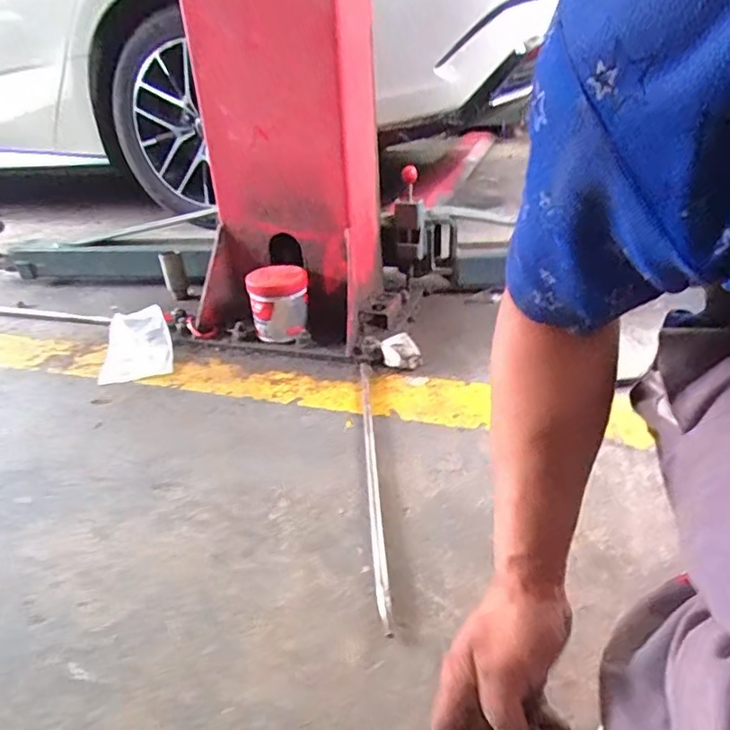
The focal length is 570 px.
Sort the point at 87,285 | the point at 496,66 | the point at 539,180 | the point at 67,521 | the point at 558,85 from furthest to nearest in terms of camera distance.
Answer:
the point at 496,66 > the point at 87,285 > the point at 67,521 > the point at 539,180 > the point at 558,85

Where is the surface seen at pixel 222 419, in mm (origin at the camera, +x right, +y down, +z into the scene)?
(-220, 85, 875)

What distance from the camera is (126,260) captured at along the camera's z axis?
53.49 inches

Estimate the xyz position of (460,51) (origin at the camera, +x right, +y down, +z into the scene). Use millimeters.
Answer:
(273, -896, 1634)

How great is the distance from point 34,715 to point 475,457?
549 millimetres

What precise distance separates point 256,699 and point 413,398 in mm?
511

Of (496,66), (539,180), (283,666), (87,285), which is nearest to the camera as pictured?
(539,180)

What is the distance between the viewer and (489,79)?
1693mm

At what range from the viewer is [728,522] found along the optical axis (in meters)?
0.221

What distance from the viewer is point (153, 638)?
553 millimetres

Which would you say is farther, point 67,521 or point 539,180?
point 67,521

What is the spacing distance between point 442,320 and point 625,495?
556 mm

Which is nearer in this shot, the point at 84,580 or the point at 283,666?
the point at 283,666

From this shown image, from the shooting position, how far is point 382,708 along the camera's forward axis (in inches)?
18.77

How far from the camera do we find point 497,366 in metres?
0.416

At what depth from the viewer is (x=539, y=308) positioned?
0.332 meters

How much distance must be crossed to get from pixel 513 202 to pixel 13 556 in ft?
5.819

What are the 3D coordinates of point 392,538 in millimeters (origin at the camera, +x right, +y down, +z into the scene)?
(32, 198, 647)

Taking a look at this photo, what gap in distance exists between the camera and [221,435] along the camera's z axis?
83.9 cm

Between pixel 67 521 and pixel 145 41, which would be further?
pixel 145 41

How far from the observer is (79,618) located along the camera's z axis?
1.892ft

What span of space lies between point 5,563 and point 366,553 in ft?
1.359

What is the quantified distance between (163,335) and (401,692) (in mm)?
799
